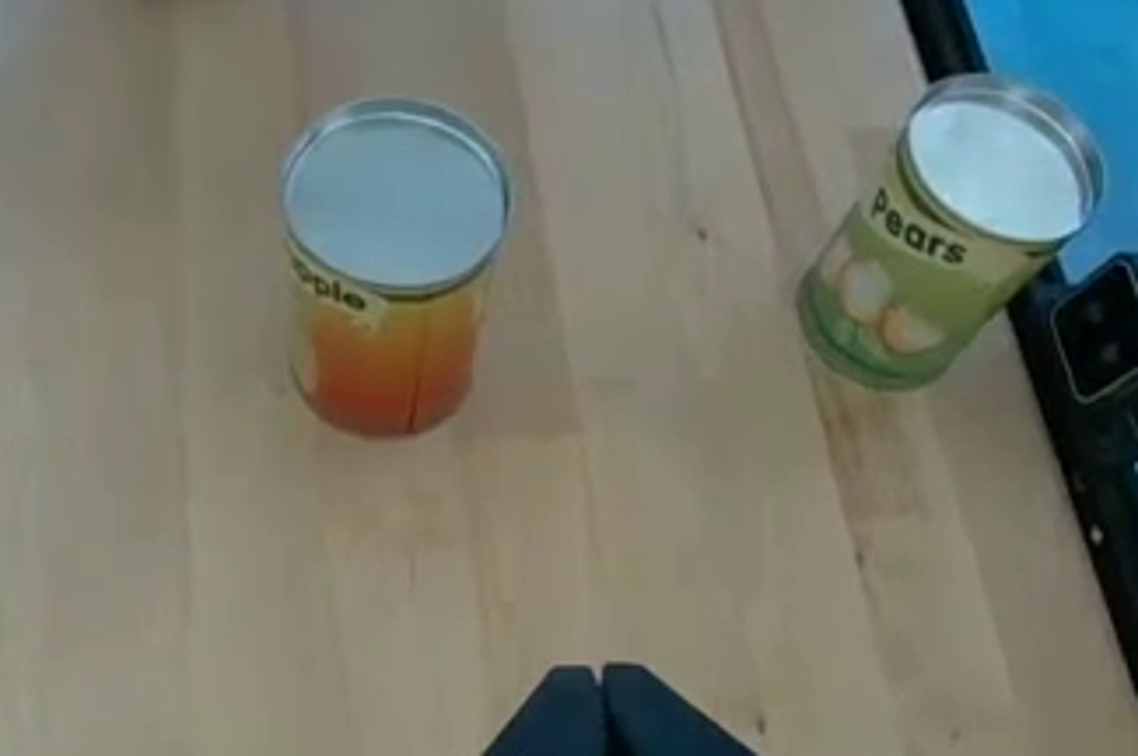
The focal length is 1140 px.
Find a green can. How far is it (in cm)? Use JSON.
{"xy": [982, 201], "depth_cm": 35.9}
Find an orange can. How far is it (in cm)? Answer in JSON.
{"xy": [390, 183], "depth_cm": 33.4}
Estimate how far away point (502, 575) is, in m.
0.394
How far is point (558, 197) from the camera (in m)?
0.458
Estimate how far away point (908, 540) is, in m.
0.419
